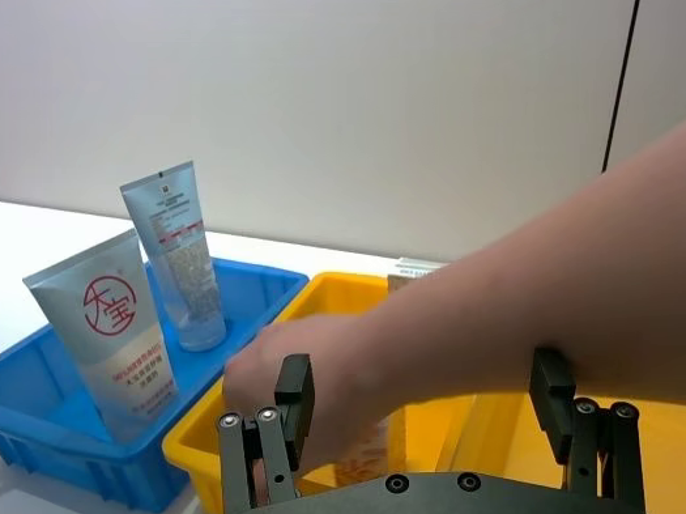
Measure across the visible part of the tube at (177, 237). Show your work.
Actual span: about 14.7 cm
Opposite edges: (155, 175), (216, 343)
Span in the image = sqrt((216 - 155)^2 + (343 - 175)^2) = 179 px
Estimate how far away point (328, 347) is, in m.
0.187
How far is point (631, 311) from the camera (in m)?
0.111
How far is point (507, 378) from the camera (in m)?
0.150
